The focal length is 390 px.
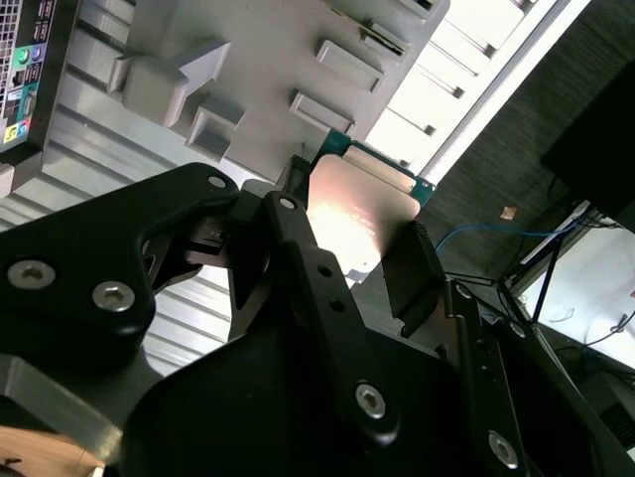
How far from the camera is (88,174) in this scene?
393 mm

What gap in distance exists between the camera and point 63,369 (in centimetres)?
6.0

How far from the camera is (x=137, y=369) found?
0.066 m

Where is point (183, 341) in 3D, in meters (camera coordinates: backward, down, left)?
(-0.516, 0.138, 0.176)

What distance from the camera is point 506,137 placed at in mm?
1211

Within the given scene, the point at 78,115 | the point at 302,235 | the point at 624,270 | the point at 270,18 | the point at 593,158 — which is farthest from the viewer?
the point at 624,270

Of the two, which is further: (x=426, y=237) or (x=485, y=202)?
(x=485, y=202)

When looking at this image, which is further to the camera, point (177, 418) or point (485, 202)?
point (485, 202)

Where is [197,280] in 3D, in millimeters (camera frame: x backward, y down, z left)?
(-464, 52, 140)

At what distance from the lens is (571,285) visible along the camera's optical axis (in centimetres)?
134.7

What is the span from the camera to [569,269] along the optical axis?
130.9 centimetres

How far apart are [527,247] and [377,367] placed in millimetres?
1531

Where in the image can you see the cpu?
(362, 214)

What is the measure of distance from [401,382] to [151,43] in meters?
0.346

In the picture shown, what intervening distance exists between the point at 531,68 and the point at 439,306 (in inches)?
12.32

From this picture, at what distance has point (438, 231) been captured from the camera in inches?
55.21

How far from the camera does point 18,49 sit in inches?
11.27
